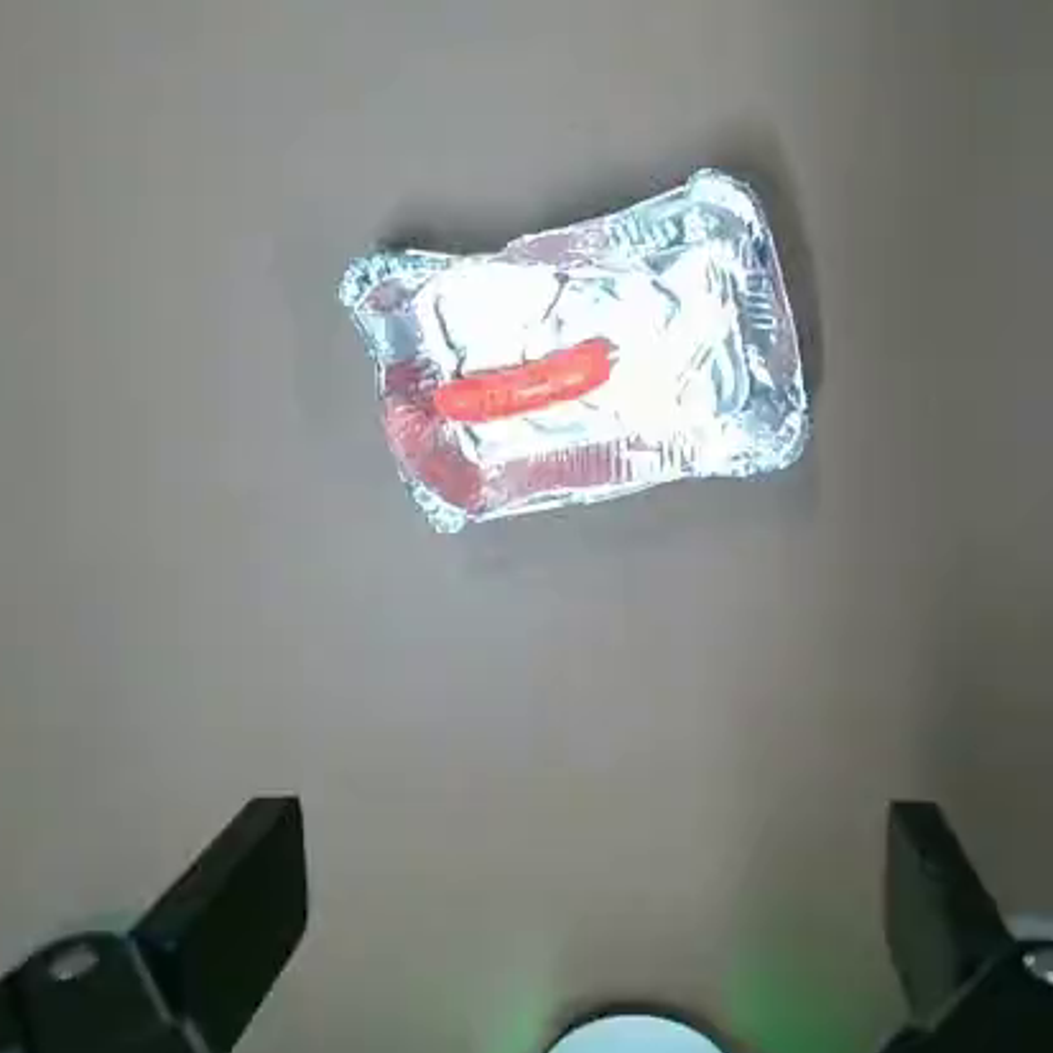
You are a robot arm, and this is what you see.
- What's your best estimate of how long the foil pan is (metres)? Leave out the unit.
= 0.226
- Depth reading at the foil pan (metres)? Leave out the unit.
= 0.552
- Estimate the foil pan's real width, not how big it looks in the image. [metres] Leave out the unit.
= 0.146
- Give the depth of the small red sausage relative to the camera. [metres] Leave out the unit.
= 0.556
